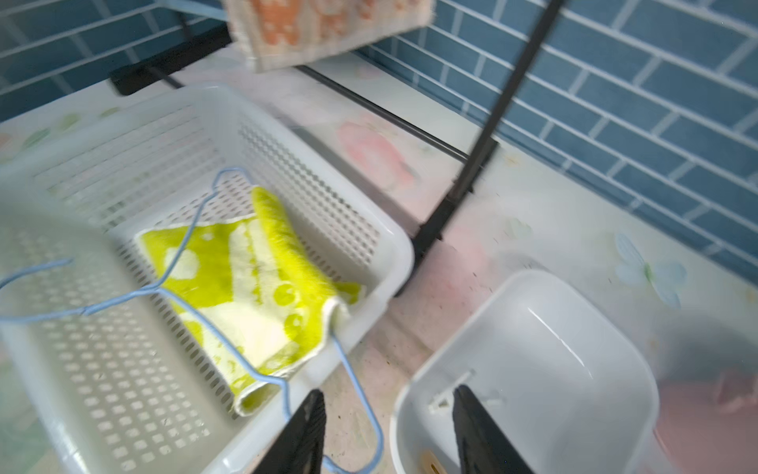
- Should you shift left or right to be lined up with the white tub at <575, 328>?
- Right.
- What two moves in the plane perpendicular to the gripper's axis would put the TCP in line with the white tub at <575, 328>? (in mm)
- Right by 213 mm, down by 122 mm.
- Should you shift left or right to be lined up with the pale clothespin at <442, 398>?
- Right.
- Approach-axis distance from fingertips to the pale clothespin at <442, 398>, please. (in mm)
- About 120 mm.
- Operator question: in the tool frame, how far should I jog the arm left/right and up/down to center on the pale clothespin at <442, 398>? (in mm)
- Right by 61 mm, down by 169 mm.
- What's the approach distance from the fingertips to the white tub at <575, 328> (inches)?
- About 6.6 in.
